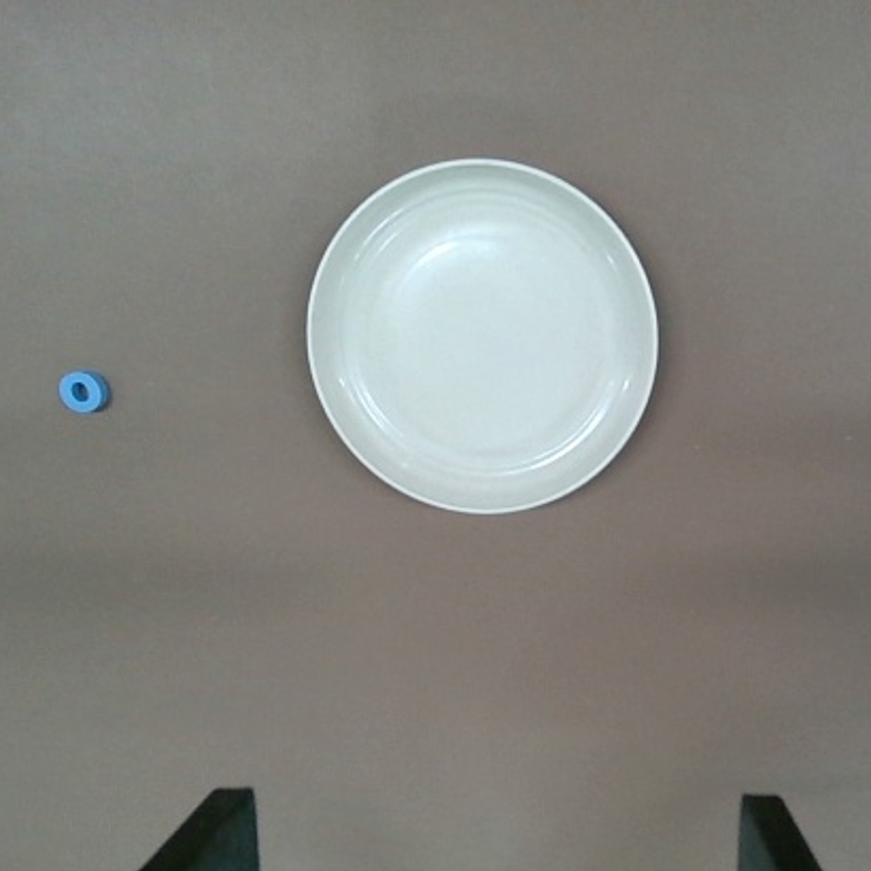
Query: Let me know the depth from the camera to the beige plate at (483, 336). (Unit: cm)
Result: Estimated at 48.2 centimetres.
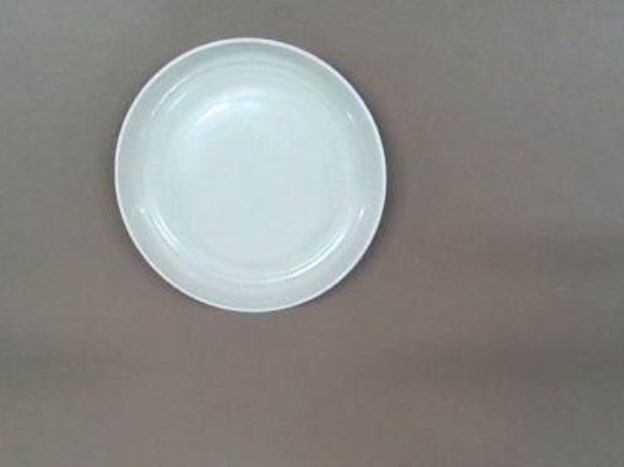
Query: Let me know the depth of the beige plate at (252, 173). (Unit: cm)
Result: Estimated at 48.2 centimetres.
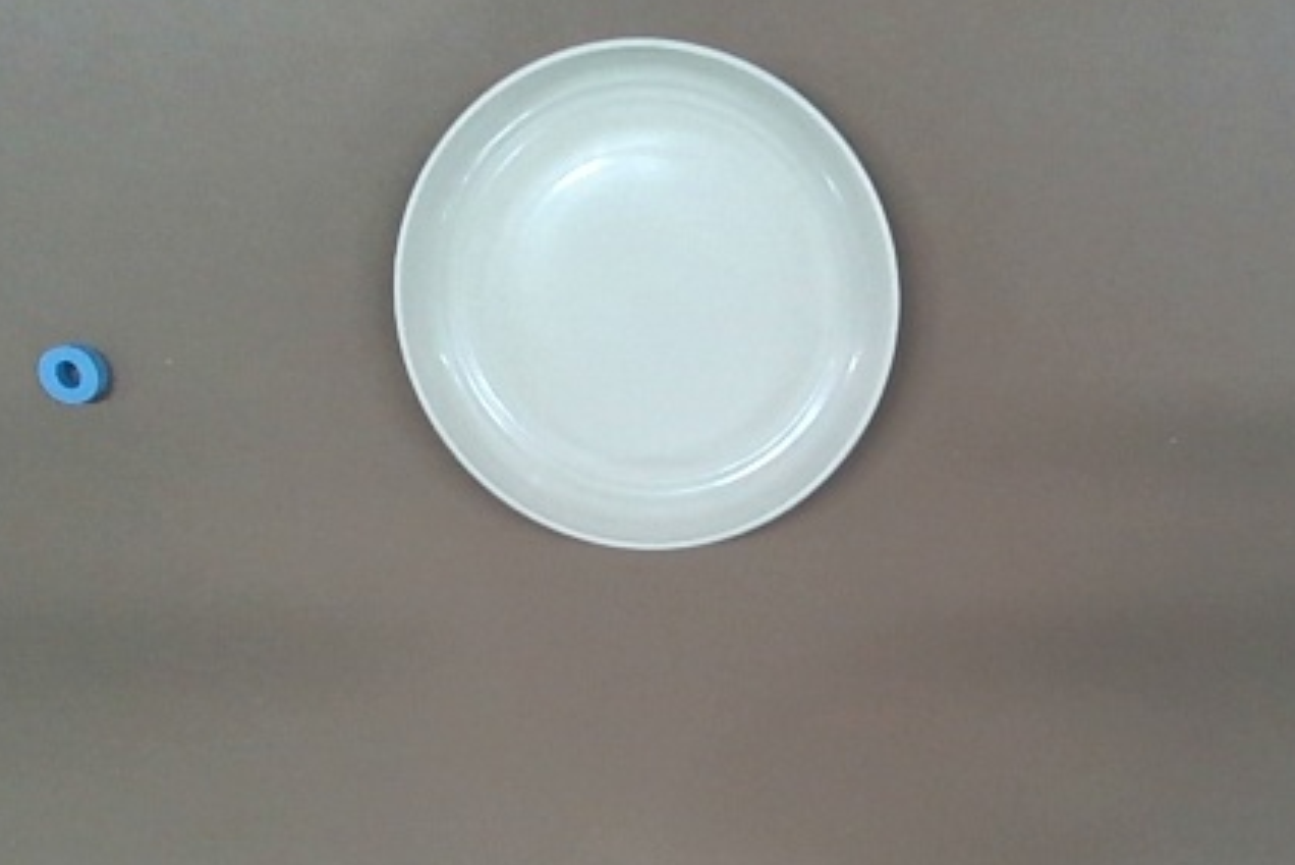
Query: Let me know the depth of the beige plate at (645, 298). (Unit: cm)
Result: Estimated at 48.2 centimetres.
